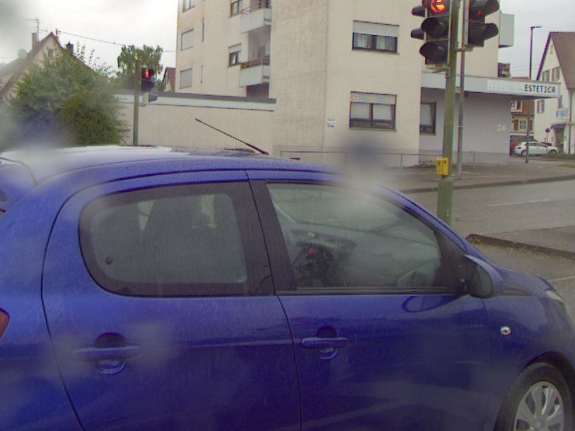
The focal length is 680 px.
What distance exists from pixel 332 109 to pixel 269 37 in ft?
19.6

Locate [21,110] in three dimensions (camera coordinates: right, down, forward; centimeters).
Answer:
(-690, -259, 1666)

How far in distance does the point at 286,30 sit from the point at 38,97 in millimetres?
17481

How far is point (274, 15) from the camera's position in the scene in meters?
33.0

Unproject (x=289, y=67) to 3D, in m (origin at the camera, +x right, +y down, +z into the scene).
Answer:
(0.07, -6.66, 31.89)

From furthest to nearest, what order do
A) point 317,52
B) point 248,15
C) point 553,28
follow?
point 553,28 > point 248,15 > point 317,52

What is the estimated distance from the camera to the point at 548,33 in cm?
7756

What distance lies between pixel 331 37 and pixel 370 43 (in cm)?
200

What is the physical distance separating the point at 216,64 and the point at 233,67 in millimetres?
2392

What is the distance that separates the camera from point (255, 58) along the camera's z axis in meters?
33.9

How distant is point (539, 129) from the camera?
8057 centimetres

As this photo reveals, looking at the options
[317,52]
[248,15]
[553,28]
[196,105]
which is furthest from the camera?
[553,28]

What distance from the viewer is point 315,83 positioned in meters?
30.0

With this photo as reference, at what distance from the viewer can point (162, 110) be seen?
19311 millimetres

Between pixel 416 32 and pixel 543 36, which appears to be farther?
pixel 543 36

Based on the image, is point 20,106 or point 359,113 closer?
point 20,106

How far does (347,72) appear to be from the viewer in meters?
30.3

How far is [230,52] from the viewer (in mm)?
38039

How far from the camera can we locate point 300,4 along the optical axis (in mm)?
30924

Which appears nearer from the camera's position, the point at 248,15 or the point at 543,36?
the point at 248,15

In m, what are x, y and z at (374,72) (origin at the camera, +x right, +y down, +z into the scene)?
(3.76, -6.13, 30.91)

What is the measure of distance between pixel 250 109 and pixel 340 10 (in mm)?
11089

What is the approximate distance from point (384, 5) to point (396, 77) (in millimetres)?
3126
